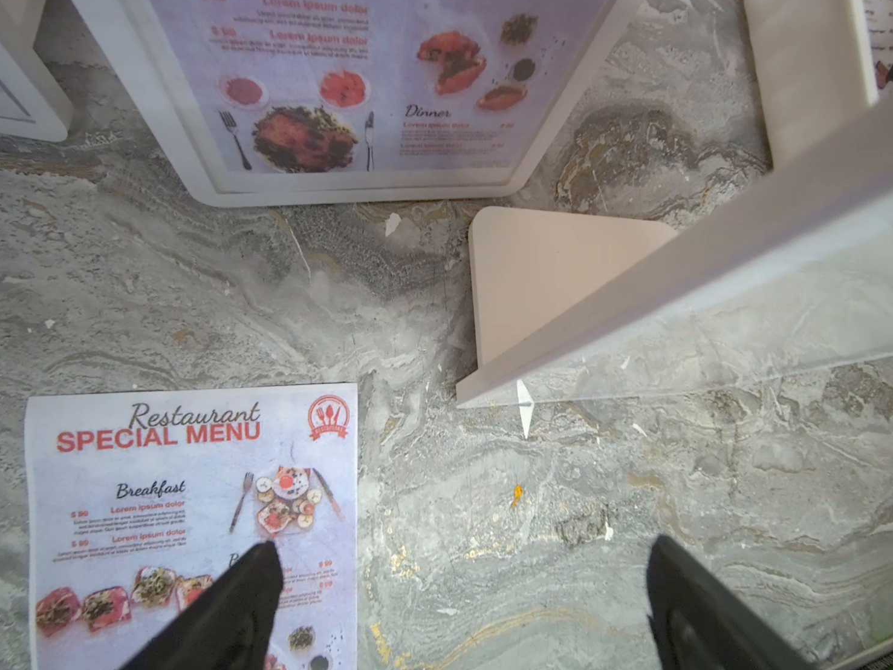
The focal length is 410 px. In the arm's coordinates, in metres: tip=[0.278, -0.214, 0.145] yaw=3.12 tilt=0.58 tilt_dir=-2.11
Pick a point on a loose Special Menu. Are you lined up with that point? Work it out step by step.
Loose Special Menu: at (194, 489)
Spot straight below the gripper: (388, 432)
Error right in the picture ≈ -0.092 m
Error up in the picture ≈ -0.019 m
Picture right, in the arm's axes = (cos(yaw), sin(yaw)) = (cos(3.12), sin(3.12)) = (-1.000, 0.022)
Picture up, in the arm's axes = (-sin(yaw), cos(yaw)) = (-0.022, -1.000)
Move = error right · picture right + error up · picture up = -0.092 · (-1.000, 0.022) + (-0.019) · (-0.022, -1.000) = (0.092, 0.017) m
Target = tip + move = (0.278, -0.214) + (0.092, 0.017) = (0.370, -0.197) m
Distance to move = √(0.092² + 0.017²) = 0.094 m
Lined up (within 0.02 m)? 0.094 ≥ 0.02, so no
